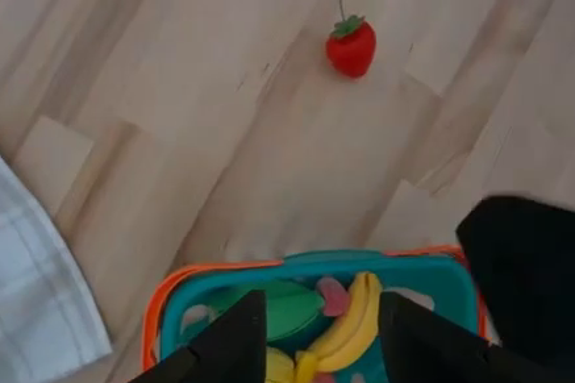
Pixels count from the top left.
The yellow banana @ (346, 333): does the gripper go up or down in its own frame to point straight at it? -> You'd move down.
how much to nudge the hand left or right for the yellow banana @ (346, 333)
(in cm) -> Roughly 4.0 cm right.
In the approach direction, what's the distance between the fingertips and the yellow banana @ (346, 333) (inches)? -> Roughly 8.1 in.
